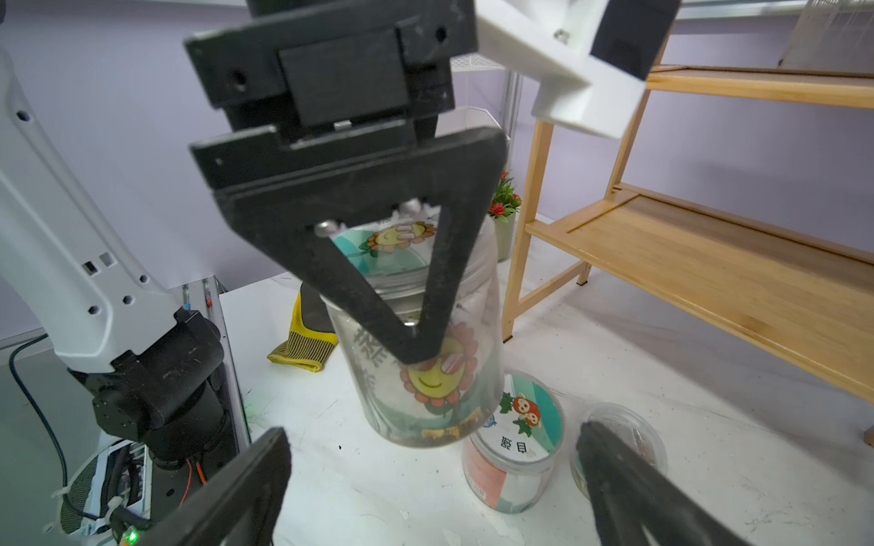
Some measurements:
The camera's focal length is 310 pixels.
Compared with the fingertips, the cosmos-lidded container at (x=426, y=402) sits off to the side by 0.003 m left.
Looking down the gripper's axis, the fingertips are behind the cosmos-lidded container at (x=426, y=402) by 0.031 m.
